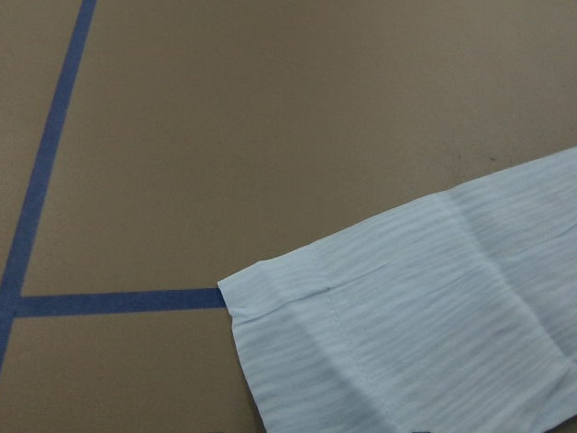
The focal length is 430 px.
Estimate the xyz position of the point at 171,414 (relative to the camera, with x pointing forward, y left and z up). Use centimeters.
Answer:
(17.3, 4.7, -8.0)

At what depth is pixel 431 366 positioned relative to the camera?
0.189 metres

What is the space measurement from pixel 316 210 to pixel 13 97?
19.4 centimetres

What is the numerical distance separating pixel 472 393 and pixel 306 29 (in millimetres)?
255

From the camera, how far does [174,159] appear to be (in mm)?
240

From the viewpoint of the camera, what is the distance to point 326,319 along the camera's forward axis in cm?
19.7

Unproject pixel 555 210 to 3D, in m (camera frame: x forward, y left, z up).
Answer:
(0.242, -0.151, 0.003)

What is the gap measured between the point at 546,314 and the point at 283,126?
172mm

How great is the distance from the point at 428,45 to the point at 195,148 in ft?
0.622

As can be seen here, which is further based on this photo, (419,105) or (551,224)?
(419,105)

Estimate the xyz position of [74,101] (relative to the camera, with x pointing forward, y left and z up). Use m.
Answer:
(0.256, 0.128, 0.069)

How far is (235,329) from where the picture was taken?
192mm

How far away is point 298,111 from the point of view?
0.875 feet

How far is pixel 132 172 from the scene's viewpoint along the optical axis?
23.3 centimetres

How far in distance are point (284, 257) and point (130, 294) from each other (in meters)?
0.075

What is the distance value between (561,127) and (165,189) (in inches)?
9.96

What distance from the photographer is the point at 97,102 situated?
257 mm

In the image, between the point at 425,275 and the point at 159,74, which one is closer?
the point at 425,275

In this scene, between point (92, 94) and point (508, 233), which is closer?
point (508, 233)

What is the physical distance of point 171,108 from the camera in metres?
0.259

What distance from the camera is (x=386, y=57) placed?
0.301 meters

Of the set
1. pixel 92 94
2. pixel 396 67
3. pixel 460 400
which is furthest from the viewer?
pixel 396 67

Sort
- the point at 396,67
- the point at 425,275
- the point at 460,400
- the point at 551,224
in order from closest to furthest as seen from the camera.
the point at 460,400 → the point at 425,275 → the point at 551,224 → the point at 396,67
